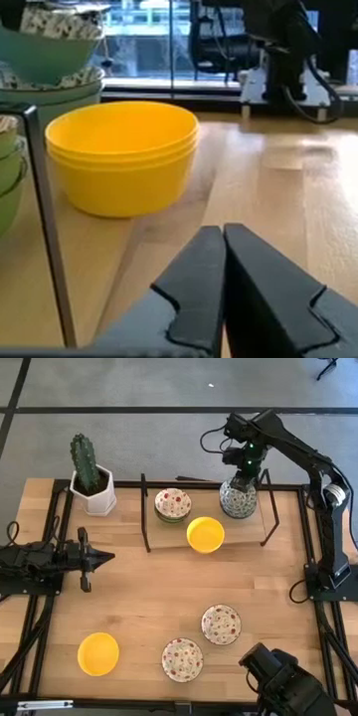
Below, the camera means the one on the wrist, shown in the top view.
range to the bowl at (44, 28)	50.5 cm
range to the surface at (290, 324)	6.4 cm
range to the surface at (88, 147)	42.1 cm
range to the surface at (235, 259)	8.7 cm
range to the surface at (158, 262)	39.9 cm
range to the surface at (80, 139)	41.6 cm
